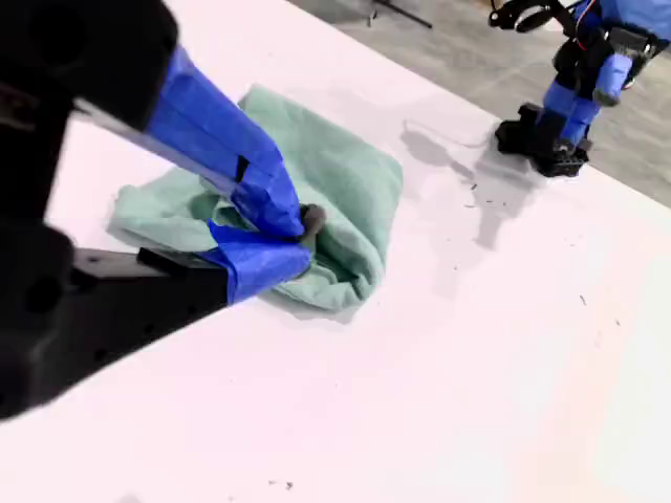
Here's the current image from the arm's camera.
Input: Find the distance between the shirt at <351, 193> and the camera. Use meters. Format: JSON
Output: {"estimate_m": 0.192}
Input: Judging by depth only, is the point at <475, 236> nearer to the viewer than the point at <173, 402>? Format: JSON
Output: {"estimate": false}
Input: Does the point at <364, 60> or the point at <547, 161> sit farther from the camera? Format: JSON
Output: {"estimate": "point at <364, 60>"}
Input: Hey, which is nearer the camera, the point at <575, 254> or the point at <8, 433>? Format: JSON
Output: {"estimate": "point at <8, 433>"}
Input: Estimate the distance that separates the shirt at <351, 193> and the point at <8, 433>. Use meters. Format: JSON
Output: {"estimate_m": 0.143}
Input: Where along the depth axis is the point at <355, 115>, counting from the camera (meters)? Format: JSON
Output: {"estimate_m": 0.241}
